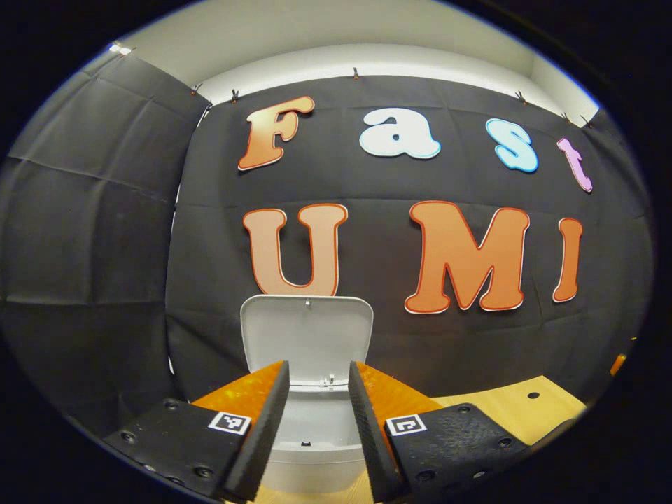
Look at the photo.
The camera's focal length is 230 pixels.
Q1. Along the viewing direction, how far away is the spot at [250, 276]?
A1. Somewhere near 64.3 centimeters.

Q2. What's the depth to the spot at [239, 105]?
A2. Around 74.3 centimeters.

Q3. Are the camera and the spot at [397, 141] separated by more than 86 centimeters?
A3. No.

